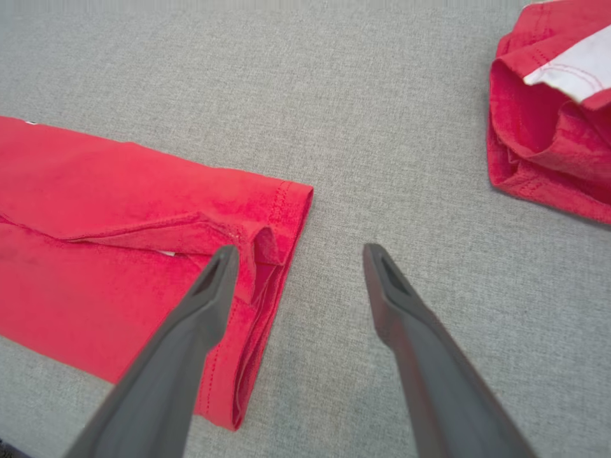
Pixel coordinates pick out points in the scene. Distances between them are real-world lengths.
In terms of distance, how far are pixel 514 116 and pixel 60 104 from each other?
33.1 cm

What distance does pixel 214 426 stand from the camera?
0.523 ft

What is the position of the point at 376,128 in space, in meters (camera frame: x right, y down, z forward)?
(0.045, -0.065, 0.204)

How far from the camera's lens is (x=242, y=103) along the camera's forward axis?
221 millimetres

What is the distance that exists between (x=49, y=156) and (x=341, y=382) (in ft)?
0.77

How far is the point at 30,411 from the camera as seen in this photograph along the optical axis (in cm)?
17.9

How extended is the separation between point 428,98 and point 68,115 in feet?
0.89

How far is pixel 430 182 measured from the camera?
0.19m

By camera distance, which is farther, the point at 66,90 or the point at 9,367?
the point at 66,90

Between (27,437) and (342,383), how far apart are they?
202 mm

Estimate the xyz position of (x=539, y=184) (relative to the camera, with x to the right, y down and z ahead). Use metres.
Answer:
(0.124, -0.024, 0.171)

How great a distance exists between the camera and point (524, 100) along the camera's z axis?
183mm

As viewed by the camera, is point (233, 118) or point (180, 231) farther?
point (233, 118)

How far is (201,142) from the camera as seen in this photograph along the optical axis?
21.2 centimetres

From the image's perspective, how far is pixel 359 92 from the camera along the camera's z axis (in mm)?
216

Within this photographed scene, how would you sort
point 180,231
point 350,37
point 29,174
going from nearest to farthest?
1. point 180,231
2. point 29,174
3. point 350,37

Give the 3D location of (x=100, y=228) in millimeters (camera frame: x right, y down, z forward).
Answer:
(-122, -1, 179)

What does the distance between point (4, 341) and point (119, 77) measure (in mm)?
211

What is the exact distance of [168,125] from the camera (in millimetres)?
220

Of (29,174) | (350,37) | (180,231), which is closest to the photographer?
(180,231)

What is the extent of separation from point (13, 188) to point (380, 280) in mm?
248

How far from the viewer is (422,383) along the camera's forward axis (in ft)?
0.22
